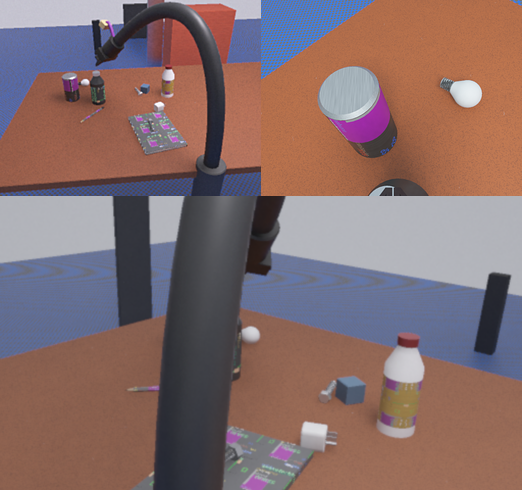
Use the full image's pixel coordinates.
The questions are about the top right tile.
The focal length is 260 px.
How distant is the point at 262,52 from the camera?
157.8 cm

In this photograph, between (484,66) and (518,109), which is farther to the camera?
(484,66)

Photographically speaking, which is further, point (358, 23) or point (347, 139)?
point (358, 23)

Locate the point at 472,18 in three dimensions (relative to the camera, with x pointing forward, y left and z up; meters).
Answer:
(0.449, -0.139, 0.136)

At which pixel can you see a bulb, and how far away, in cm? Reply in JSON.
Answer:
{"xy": [463, 92], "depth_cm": 33.9}

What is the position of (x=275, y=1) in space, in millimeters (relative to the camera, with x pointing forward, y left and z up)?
(1835, 816, 681)

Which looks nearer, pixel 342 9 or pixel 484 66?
pixel 484 66

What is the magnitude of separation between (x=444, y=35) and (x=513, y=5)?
0.131 m

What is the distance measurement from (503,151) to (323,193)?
23.6cm

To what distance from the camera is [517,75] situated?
14.81 inches

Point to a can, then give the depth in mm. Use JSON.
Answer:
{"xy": [358, 110], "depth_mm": 250}

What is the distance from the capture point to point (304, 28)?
5.326 feet

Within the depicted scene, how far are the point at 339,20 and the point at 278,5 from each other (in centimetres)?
53.0

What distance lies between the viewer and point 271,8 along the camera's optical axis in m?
1.802

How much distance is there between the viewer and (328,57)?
1.525 ft

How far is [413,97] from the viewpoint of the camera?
389 millimetres

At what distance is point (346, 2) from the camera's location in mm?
1681

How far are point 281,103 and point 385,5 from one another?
26.7 cm

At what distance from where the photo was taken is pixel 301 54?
48.1 cm
